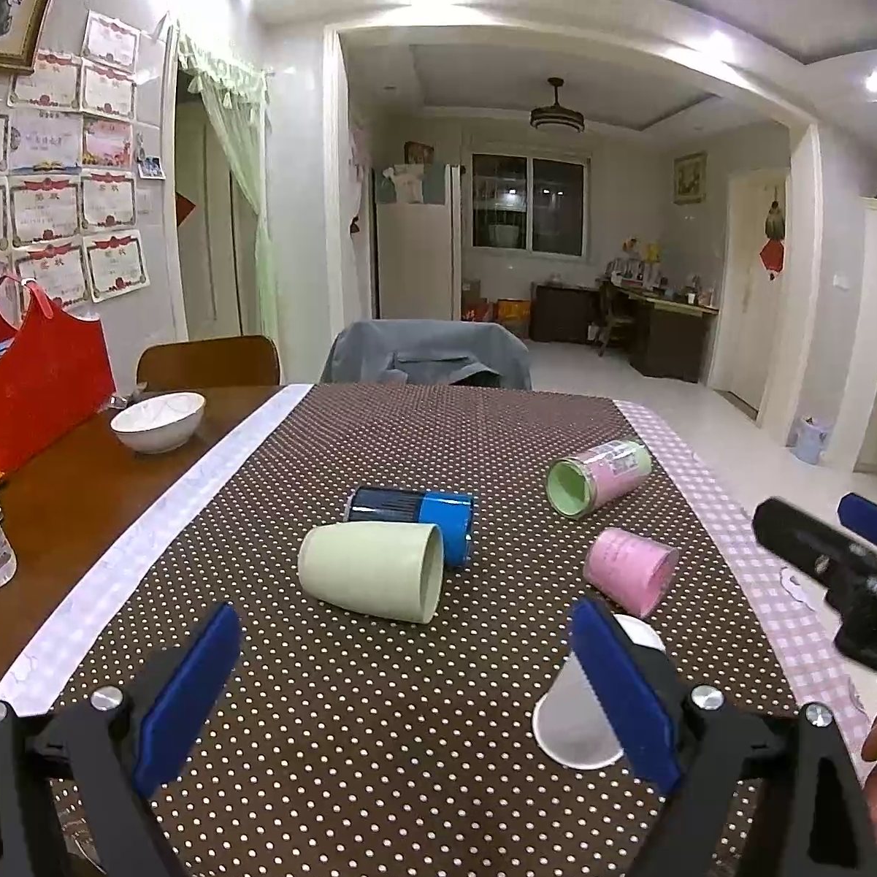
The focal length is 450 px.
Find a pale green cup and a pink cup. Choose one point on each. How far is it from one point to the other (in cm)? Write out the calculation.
Pale green cup: pixel (373, 568), depth ≈ 32.2 cm
Pink cup: pixel (633, 568), depth ≈ 32.7 cm
Gap in the image plane ≈ 20.8 cm
Depth gap = 32.7 - 32.2 = 0.5 cm
Total distance = √(gap in the image plane² + depth gap²) = √(20.8² + 0.5²) = 20.8 cm
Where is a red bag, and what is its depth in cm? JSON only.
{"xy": [53, 377], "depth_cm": 69.4}
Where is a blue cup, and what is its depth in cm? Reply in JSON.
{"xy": [442, 509], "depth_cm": 38.5}
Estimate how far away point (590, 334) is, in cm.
442.6
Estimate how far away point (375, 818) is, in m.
0.21
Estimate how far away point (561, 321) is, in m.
4.44
